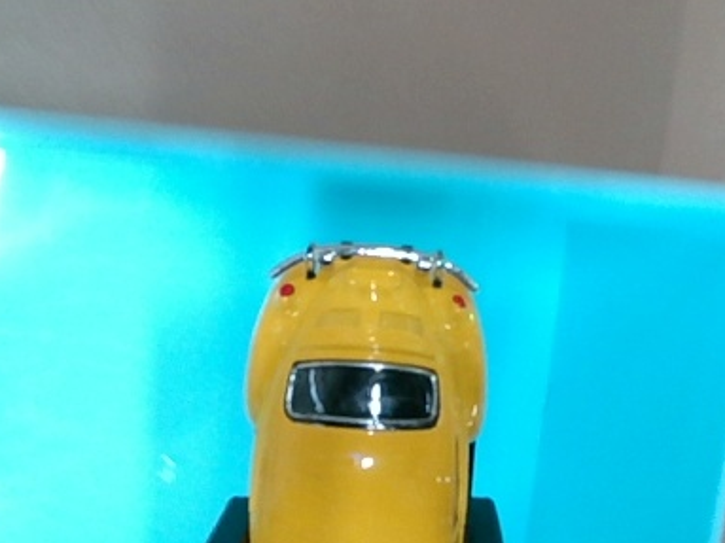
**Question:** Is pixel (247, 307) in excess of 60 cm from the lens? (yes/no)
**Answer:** no

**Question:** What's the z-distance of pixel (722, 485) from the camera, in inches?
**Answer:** approximately 8.8 in

